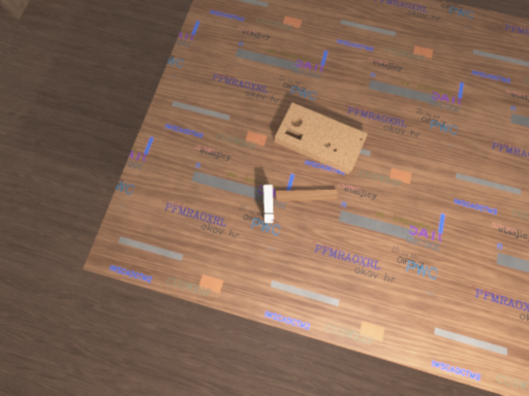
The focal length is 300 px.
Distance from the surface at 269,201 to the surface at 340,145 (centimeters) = 21.7
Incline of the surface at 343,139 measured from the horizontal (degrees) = 0
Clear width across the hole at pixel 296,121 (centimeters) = 2.6
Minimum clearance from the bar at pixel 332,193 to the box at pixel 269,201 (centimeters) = 1.0
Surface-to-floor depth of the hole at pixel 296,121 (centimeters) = 1.3
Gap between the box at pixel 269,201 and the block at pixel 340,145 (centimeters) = 11.5
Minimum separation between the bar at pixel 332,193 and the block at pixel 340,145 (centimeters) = 5.1
